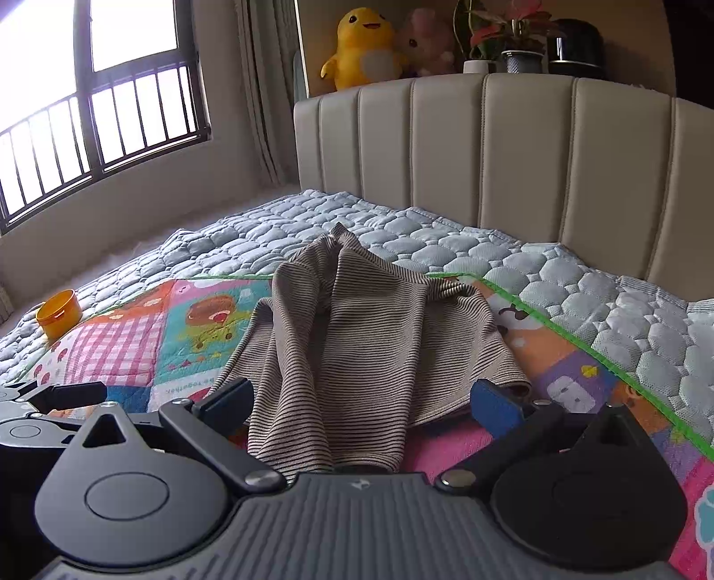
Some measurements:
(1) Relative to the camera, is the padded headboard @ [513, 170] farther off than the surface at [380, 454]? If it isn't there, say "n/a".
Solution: Yes
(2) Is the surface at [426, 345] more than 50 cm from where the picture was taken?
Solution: No
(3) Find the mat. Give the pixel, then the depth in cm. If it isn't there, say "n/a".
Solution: [133, 348], 43.3 cm
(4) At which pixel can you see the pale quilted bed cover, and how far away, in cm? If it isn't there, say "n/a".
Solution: [580, 312], 39.5 cm
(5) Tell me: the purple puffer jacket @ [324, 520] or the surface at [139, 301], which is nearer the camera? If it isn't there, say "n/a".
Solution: n/a
